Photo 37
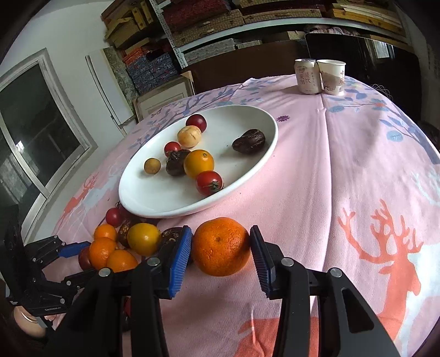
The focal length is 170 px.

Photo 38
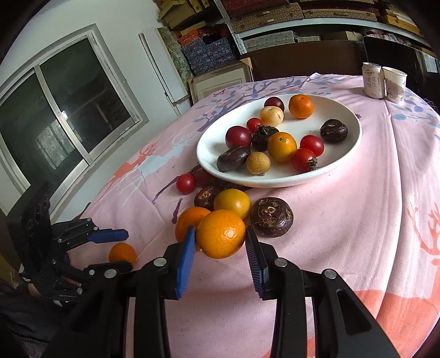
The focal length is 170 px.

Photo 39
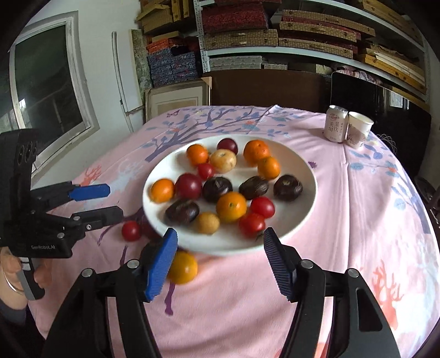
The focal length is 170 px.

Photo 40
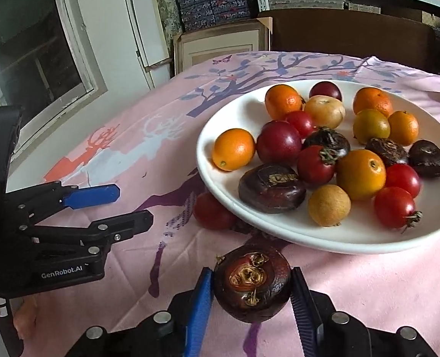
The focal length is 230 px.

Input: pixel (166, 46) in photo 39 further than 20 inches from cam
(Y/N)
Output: Y
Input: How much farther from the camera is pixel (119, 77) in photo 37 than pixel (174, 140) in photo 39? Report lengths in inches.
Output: 28.0 inches
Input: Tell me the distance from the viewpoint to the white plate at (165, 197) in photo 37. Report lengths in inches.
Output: 8.7 inches
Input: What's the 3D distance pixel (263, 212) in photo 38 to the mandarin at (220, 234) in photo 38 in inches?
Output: 2.3 inches
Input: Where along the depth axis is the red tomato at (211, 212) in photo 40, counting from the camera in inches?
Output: 6.6 inches
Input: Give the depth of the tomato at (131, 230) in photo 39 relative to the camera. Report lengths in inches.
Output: 7.8 inches
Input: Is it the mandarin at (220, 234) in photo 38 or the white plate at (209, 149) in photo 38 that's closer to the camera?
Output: the mandarin
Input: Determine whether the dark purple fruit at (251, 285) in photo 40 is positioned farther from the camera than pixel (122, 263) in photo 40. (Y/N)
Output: N
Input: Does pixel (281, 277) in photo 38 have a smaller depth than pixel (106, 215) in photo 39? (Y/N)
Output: Y
